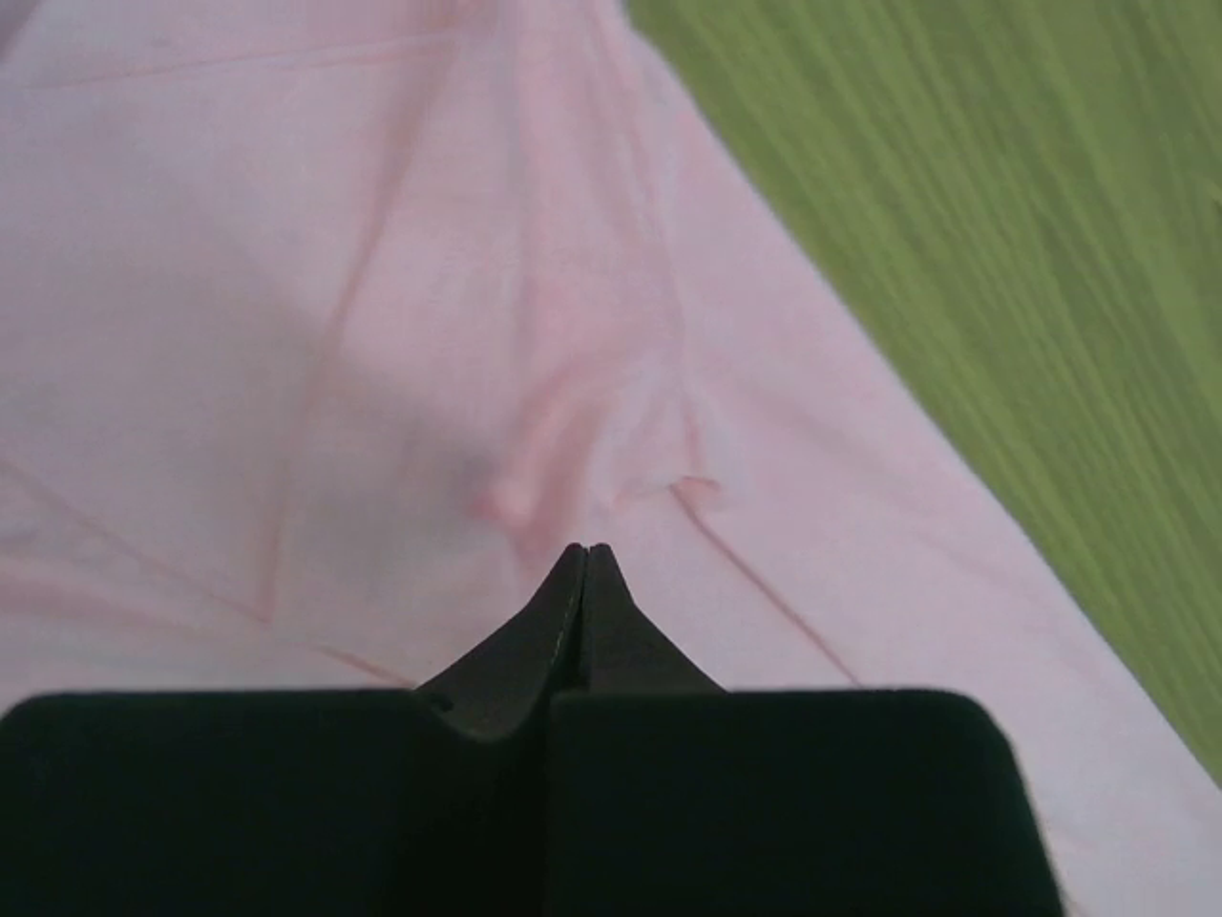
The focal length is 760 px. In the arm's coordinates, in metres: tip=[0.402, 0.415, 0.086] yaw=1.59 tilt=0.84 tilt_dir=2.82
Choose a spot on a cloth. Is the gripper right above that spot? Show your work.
Cloth: pixel (396, 297)
Where the gripper would land: (530, 524)
Error right in the picture ≈ -0.031 m
Error up in the picture ≈ 0.057 m
Picture right, in the arm's axes = (cos(yaw), sin(yaw)) = (cos(1.59), sin(1.59)) = (-0.019, 1.000)
Picture up, in the arm's axes = (-sin(yaw), cos(yaw)) = (-1.000, -0.019)
Move = error right * picture right + error up * picture up = -0.031 * (-0.019, 1.000) + 0.057 * (-1.000, -0.019) = (-0.056, -0.032) m
Target = tip + move = (0.402, 0.415) + (-0.056, -0.032) = (0.346, 0.383) m
Distance to move = sqrt((-0.056)^2 + (-0.032)^2) = 0.064 m
Lined up (within 0.02 m)? 0.064 >= 0.02, so no
